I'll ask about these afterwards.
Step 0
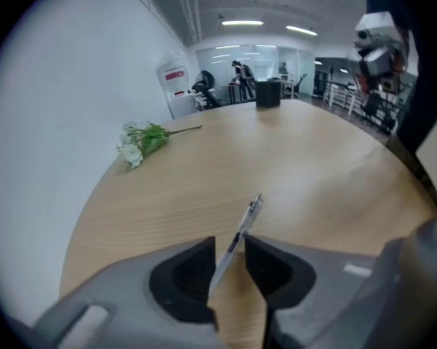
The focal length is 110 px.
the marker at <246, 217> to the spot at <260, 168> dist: 95 millimeters.
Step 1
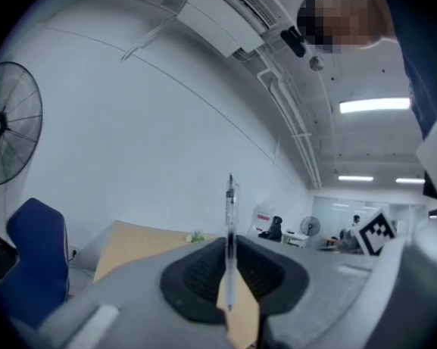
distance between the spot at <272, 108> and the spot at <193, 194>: 2377 millimeters.
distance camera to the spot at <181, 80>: 1014 millimeters.
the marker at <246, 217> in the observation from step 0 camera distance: 136 millimeters.
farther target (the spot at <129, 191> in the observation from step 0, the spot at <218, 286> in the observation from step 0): The spot at <129, 191> in the observation from step 0.
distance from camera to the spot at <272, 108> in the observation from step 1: 2145 millimeters.
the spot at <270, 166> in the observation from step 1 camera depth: 2008 millimeters.
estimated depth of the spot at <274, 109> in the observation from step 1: 2215 millimeters.
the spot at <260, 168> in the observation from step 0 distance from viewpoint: 194 millimeters.
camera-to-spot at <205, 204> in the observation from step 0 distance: 164 millimeters.
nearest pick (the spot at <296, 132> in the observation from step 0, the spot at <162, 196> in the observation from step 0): The spot at <162, 196> in the observation from step 0.
